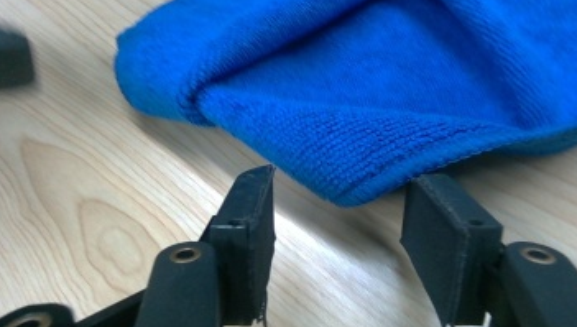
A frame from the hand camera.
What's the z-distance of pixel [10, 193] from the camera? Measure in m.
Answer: ~0.164 m
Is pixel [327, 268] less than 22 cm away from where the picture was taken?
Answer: yes
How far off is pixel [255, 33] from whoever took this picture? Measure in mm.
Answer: ~155 mm
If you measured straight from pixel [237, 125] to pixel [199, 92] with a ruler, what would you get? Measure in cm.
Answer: ~2.5 cm
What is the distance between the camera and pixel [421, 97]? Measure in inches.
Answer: ~5.7 in
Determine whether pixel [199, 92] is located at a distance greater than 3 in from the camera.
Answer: yes
